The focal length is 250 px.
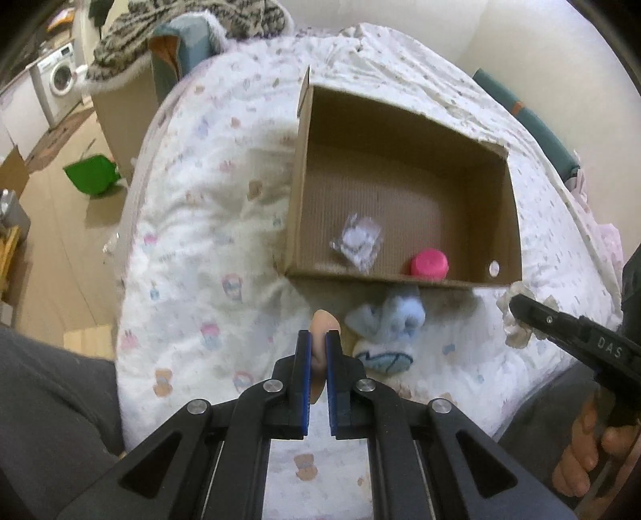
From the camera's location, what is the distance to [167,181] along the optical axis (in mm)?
256

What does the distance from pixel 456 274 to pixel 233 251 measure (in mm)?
300

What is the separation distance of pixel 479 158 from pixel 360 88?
1.612 feet

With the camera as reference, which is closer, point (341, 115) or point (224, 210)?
point (341, 115)

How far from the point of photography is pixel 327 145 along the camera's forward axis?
0.974ft

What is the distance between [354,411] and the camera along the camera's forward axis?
0.234 feet

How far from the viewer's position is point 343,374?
0.284 ft

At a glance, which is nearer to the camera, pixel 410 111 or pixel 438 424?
pixel 438 424

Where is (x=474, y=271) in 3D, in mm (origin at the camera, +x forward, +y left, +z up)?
(320, -237, 1)

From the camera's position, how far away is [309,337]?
0.358 feet

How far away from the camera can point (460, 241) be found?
1.082 ft

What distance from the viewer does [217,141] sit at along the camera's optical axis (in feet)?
1.011

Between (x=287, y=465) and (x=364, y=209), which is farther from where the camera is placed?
(x=364, y=209)

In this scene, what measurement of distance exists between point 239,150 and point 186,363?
28.7 cm

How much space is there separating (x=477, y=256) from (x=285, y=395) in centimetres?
35.3

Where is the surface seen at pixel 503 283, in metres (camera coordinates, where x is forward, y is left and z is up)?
(0.263, -0.250, -0.015)

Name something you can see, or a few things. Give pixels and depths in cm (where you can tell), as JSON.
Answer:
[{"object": "pink toy", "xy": [429, 263], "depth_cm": 28.1}, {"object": "open cardboard box", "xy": [297, 168]}, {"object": "white printed quilt", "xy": [208, 224], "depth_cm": 26.7}, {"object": "clear packet", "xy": [359, 242]}]

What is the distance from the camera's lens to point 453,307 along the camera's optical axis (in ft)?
0.950
